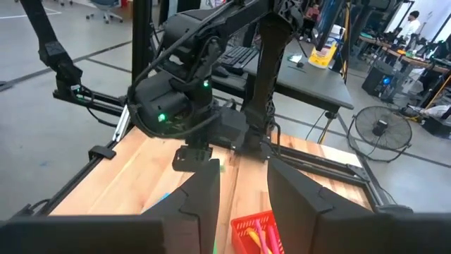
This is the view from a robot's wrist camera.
To be in line with the pink plastic marker at (257, 223), the fingertips should slide 2.3 in right.
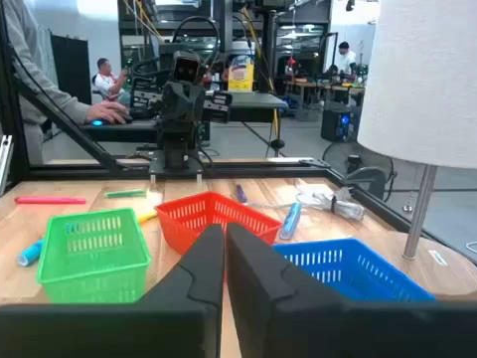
To be in line with the red basket at (187, 214), the fingertips should slide 0.8 in left.
